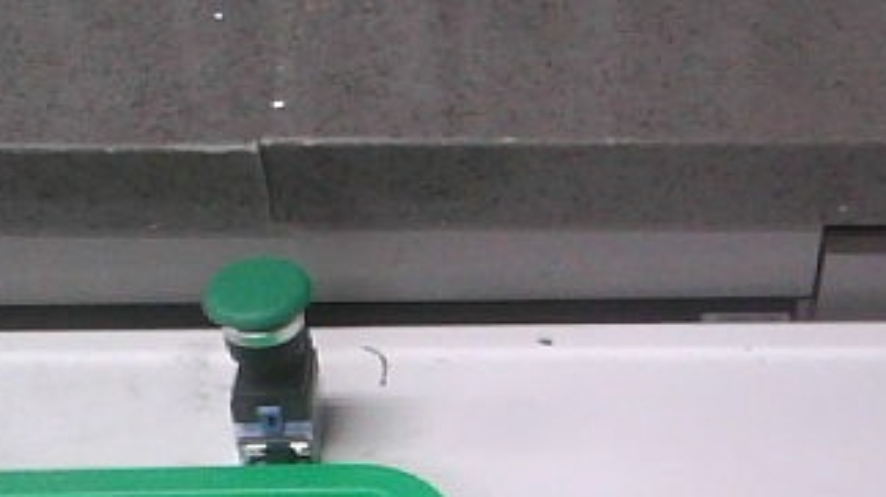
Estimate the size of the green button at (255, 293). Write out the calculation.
True size ~ 3.7 cm
Opposite edges: (207, 293), (311, 293)
Apparent size = 311 - 207 = 104 px
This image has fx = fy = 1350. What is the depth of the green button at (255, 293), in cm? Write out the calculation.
Distance from the camera = focal length * true size / apparent size = 1350 * 3.7 / 104 = 48.0 cm
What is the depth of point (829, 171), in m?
0.53
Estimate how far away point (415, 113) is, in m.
0.54
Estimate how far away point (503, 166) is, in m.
0.53
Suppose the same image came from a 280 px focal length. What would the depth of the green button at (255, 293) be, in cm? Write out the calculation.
Distance from the camera = focal length * true size / apparent size = 280 * 3.7 / 104 = 10.0 cm
